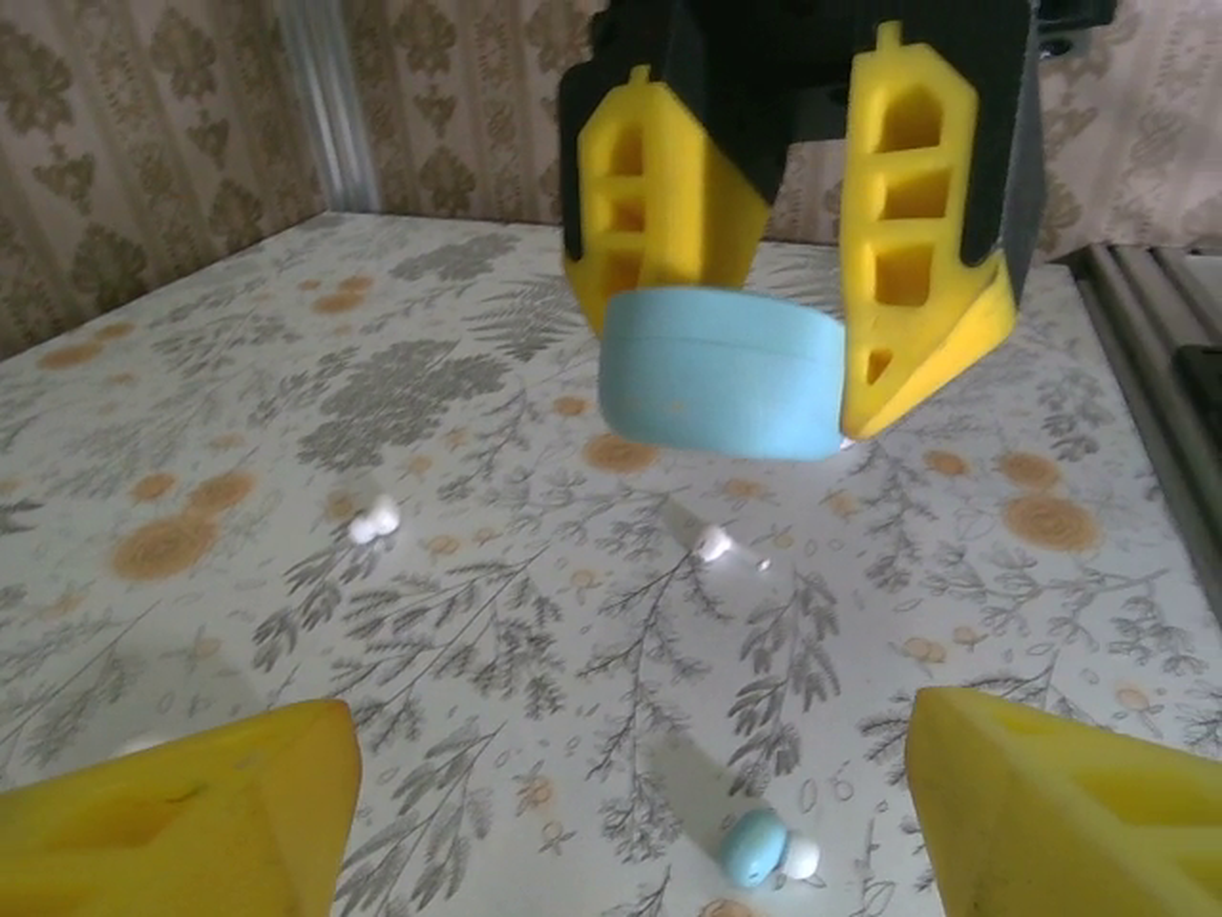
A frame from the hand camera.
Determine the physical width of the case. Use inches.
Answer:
1.0in
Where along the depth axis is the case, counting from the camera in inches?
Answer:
4.5in
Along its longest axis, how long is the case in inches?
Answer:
1.6in
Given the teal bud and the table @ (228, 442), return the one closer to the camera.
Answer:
the teal bud
